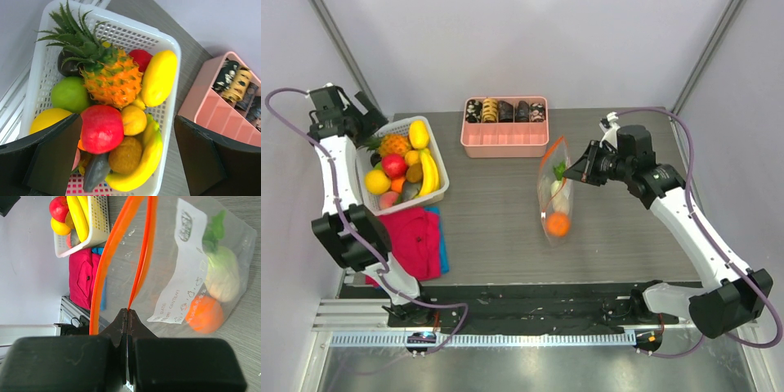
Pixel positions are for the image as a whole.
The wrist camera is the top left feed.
The straight-line distance between the gripper tips and the white basket @ <122, 26> is 21.6 cm.
Ignoring sideways offset, the pineapple @ <108, 77> is ahead of the fingertips along the tool axis by 10.2 cm.
Horizontally, the pineapple @ <108, 77> is offset from the gripper to the left.
